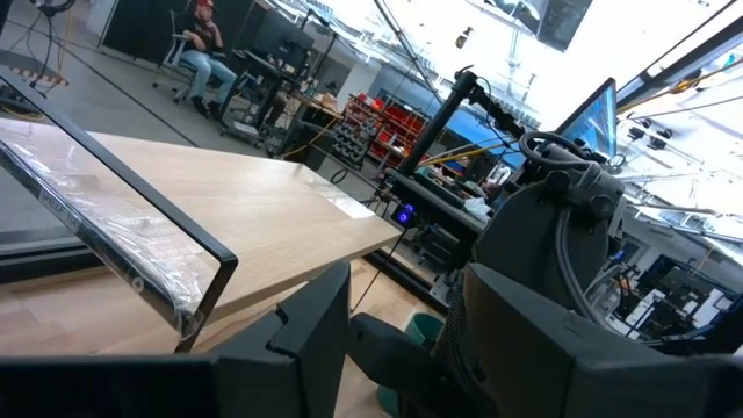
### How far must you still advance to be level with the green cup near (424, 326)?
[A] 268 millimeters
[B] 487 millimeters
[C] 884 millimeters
A

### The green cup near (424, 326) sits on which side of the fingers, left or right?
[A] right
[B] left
A

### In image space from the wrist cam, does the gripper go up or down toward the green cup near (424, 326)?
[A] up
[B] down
B

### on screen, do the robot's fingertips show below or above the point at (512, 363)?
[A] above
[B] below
A

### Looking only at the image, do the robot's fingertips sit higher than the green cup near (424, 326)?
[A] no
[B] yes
B

